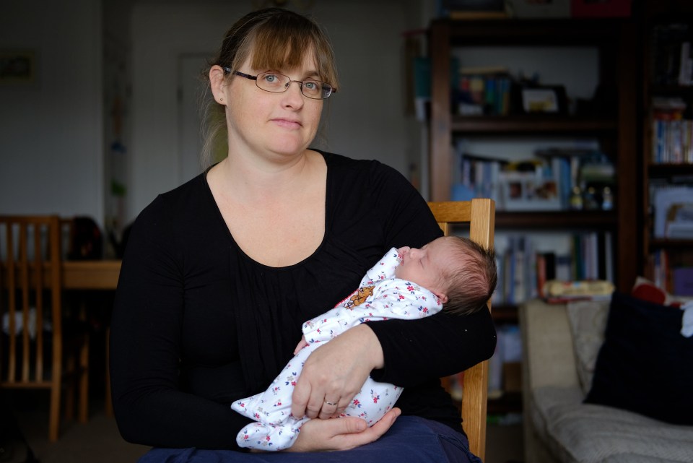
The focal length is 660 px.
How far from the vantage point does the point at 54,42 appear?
4887mm

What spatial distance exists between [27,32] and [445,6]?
10.2 feet

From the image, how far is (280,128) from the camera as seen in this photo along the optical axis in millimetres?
1293

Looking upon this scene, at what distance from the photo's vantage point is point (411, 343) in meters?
1.15

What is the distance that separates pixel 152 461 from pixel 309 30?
85cm

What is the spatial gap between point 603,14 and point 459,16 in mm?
838

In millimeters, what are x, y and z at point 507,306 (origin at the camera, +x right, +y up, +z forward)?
(951, -443, 3895)

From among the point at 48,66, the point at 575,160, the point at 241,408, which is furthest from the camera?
the point at 48,66

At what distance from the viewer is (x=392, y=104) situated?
570 centimetres

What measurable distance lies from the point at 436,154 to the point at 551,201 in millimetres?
802

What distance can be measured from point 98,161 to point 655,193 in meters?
3.82

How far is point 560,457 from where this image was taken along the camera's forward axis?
7.06ft

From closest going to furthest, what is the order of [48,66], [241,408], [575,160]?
[241,408], [575,160], [48,66]

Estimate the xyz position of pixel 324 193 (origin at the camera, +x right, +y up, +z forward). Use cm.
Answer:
(-5, 8, 142)

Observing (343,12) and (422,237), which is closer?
(422,237)

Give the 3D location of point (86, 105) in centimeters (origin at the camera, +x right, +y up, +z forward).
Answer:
(-195, 95, 496)

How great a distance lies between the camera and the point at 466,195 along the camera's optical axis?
12.8ft

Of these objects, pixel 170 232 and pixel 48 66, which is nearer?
pixel 170 232

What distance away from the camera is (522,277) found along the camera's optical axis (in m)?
4.00

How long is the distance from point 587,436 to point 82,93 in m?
4.31

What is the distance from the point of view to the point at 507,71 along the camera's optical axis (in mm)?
4062

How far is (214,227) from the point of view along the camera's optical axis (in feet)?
4.33
